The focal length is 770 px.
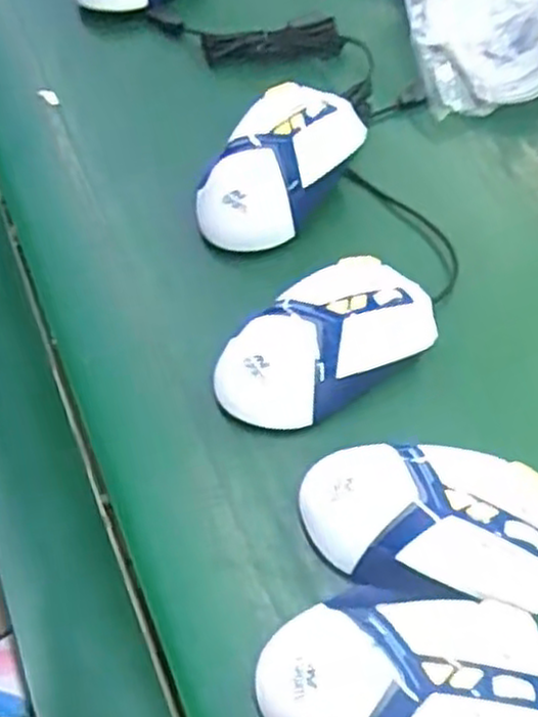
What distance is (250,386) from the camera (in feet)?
1.26

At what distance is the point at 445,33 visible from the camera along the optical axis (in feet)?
1.89

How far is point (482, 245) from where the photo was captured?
51.6 cm

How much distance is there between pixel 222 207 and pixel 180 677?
25.9 cm

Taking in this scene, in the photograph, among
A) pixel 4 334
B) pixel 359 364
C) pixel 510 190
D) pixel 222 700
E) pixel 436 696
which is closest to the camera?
pixel 436 696

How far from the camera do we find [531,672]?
0.987 feet

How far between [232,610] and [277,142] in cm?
26.8

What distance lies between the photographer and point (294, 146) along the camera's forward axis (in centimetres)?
45.4

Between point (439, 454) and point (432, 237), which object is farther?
point (432, 237)

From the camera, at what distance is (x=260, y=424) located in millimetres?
392

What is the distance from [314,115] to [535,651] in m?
0.33

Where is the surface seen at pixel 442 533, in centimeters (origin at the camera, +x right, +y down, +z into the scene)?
(7.4, 7.5, 32.1)

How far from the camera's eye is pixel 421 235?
46.7cm

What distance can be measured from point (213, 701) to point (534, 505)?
6.38 inches

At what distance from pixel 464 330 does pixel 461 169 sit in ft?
0.49

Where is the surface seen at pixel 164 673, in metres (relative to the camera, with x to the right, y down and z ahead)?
(-0.045, 0.138, 0.336)

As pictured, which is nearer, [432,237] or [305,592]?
[305,592]

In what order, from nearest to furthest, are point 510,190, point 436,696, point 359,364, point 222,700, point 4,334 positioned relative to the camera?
1. point 436,696
2. point 222,700
3. point 359,364
4. point 4,334
5. point 510,190

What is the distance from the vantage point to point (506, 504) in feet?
1.08

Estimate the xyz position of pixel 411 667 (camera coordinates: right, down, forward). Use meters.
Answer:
(0.055, 0.118, 0.287)

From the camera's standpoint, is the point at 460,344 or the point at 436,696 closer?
the point at 436,696

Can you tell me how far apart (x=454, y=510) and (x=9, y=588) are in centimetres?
21.0

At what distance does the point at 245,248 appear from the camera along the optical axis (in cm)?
46.4
